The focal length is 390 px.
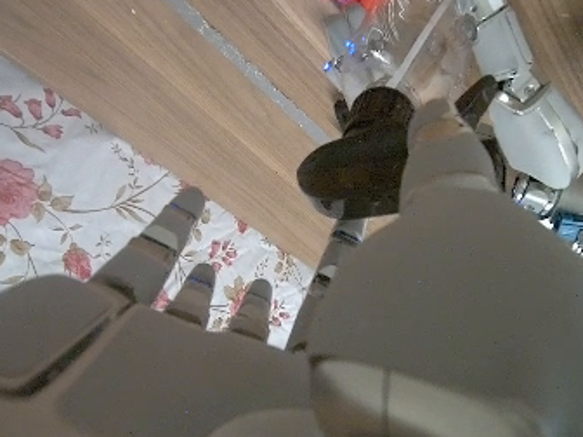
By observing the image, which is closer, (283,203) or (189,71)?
(189,71)

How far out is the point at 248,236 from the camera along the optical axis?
69.7 cm

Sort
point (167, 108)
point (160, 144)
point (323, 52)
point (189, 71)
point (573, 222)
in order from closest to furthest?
point (573, 222) < point (323, 52) < point (189, 71) < point (167, 108) < point (160, 144)

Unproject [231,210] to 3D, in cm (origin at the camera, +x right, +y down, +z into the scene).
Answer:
(-10.4, -1.0, 65.8)

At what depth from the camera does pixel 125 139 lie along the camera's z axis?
559mm

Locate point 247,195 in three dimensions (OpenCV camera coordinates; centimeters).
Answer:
(-7.1, -3.2, 60.8)

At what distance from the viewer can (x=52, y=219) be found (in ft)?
1.617

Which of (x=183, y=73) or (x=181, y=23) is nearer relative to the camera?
(x=181, y=23)

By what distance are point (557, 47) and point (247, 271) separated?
0.513 meters

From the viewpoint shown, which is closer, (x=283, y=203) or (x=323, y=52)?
(x=323, y=52)

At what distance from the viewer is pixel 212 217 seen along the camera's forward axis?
0.653 m

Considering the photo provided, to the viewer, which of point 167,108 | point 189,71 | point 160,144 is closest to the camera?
point 189,71

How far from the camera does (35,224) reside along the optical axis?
0.478 metres

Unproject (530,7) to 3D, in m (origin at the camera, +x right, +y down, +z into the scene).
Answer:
(0.174, -0.141, 0.298)

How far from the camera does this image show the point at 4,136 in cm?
47.1

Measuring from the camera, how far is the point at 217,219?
65.9 centimetres

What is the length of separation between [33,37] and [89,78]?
0.212 ft

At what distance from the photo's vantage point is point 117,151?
561 mm

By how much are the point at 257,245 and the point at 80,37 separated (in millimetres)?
400

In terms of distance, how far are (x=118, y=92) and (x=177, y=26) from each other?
14.6 cm

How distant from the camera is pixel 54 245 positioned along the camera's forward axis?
0.491 metres

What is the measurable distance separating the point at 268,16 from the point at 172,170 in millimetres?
313

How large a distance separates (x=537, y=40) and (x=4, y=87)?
57.5 cm
